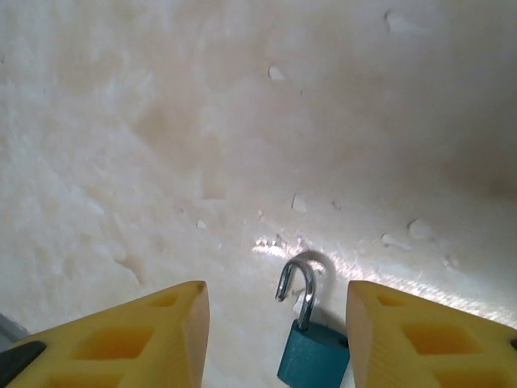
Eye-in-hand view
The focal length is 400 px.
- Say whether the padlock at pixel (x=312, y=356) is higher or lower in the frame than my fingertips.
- lower
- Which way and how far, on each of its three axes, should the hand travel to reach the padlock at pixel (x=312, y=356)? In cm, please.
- right by 1.4 centimetres, down by 6.2 centimetres, forward by 3.1 centimetres
